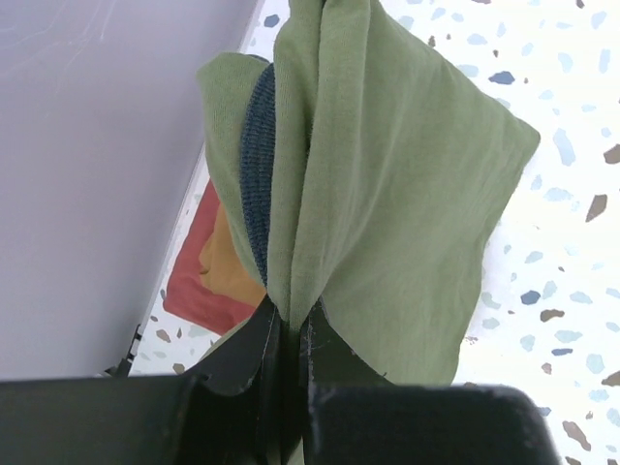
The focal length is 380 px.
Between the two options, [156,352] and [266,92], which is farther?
[156,352]

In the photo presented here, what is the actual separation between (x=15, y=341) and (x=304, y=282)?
0.340 meters

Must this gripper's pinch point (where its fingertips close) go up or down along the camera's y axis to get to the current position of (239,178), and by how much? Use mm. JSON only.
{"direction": "up", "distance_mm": 43}

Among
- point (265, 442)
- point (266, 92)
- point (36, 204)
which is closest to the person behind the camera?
point (265, 442)

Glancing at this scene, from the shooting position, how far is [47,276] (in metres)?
0.320

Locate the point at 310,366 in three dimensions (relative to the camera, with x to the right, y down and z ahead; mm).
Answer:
(-1, 27, 77)

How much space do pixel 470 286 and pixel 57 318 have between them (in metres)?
0.376

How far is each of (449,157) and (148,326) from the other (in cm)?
38.6

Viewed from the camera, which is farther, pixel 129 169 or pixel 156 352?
pixel 156 352

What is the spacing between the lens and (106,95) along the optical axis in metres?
0.289

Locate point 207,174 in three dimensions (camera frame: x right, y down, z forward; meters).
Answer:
(-0.117, -0.065, 0.406)

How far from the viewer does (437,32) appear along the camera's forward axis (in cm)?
32.8

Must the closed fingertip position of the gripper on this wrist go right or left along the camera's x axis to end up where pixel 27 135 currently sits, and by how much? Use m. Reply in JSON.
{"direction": "left", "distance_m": 0.185}

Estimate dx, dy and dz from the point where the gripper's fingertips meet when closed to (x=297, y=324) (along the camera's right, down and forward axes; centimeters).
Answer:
(0.3, 0.0, -4.3)

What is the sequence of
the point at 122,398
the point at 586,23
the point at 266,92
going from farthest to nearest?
the point at 586,23 > the point at 266,92 > the point at 122,398

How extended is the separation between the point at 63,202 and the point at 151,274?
6.34 inches

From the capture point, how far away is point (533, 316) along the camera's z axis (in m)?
0.329

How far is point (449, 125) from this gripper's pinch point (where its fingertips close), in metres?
0.121

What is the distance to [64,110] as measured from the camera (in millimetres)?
264

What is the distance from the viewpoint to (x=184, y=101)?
1.214 ft

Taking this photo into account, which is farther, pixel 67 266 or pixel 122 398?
pixel 67 266

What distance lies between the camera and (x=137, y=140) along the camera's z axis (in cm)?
33.9

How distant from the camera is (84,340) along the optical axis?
404 millimetres

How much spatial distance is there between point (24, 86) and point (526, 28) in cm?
37.4

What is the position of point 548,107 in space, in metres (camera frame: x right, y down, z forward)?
(0.194, -0.107, 0.311)

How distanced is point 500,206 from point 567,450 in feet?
0.749

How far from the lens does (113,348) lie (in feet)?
1.511
